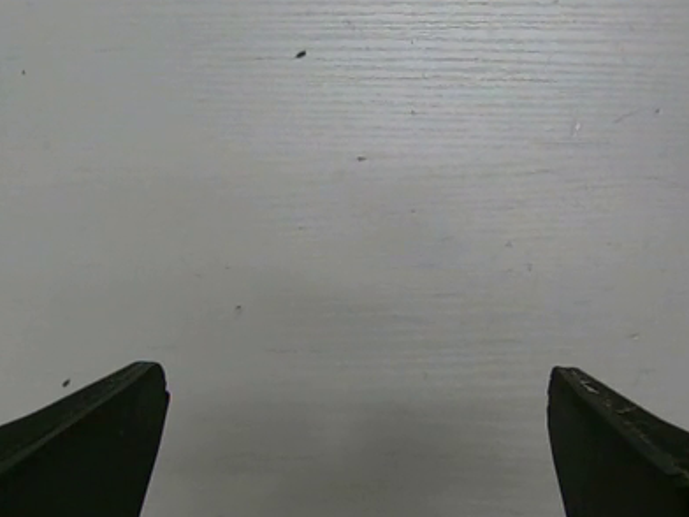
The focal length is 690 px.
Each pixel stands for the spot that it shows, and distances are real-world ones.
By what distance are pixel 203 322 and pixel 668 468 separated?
208 mm

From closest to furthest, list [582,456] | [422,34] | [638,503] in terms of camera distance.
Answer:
[638,503]
[582,456]
[422,34]

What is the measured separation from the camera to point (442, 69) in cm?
25.9

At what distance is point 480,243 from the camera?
26.1 centimetres

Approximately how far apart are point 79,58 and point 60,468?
0.672ft

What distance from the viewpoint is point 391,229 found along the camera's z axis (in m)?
0.26

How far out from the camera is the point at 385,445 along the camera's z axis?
0.878ft

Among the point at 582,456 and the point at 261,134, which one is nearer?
the point at 582,456

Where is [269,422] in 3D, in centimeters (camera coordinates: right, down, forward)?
(-2.9, 6.5, 27.1)

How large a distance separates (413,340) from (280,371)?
0.05 metres

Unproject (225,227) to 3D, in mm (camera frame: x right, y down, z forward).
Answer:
(-45, -11, 268)

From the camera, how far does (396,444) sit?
10.52 inches

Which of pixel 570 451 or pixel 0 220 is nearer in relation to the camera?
pixel 570 451

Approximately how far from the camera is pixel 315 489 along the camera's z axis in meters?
0.27

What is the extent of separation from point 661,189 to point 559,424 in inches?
6.02

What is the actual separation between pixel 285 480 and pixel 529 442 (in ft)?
0.32

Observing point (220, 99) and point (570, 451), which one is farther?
point (220, 99)

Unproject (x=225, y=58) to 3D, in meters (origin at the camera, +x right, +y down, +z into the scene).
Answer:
(-0.044, -0.074, 0.264)

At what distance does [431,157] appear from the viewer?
0.26m

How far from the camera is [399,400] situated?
0.874ft

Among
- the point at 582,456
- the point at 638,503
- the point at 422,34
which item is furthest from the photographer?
the point at 422,34

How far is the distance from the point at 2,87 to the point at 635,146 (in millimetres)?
240

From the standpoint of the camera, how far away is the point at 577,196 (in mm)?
258
